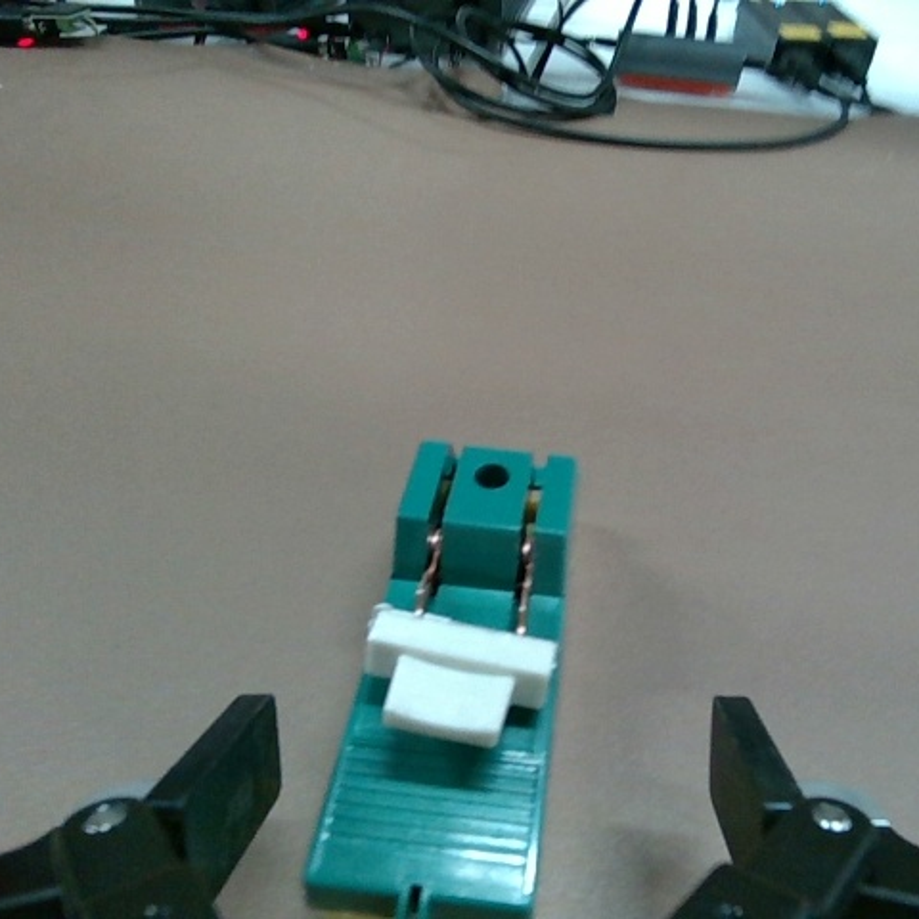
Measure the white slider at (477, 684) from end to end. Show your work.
True size ~ 3.7 cm
Endpoints: (366, 661), (544, 699)
Apparent size = sqrt((544 - 366)**2 + (699 - 661)**2) = 182 px
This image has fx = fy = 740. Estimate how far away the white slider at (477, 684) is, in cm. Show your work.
Distance = focal length * true size / apparent size = 740 * 3.7 / 182 = 15.0 cm
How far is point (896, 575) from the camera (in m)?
0.230
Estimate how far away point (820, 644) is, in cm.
21.0
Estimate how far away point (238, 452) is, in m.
0.250
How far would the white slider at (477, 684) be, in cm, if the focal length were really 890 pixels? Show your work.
Distance = focal length * true size / apparent size = 890 * 3.7 / 182 = 18.1 cm
